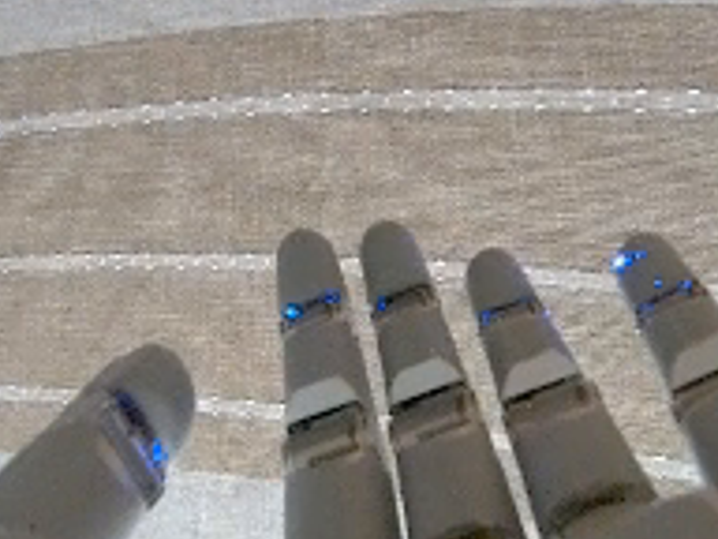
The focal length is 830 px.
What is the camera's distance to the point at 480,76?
1.891 feet

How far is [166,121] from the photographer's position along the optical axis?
25.78 inches

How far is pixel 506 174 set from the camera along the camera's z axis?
575mm

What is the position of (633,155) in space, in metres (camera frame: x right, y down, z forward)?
(0.173, -0.064, 0.550)

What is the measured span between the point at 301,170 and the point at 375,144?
0.060m

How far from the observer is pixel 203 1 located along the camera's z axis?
637 millimetres

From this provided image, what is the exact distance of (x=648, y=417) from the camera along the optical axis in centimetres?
55.5

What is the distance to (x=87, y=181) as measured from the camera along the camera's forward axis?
0.685m

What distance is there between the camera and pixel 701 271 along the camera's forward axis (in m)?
0.543

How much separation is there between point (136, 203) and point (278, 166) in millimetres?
130

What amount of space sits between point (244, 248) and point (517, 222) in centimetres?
20.7

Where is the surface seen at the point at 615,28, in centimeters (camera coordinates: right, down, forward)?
(15.9, -13.7, 54.9)

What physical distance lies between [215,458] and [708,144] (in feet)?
1.370

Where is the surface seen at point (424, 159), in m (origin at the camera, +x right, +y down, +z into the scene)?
(0.043, -0.069, 0.592)

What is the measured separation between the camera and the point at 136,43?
2.160 feet

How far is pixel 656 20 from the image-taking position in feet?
1.777
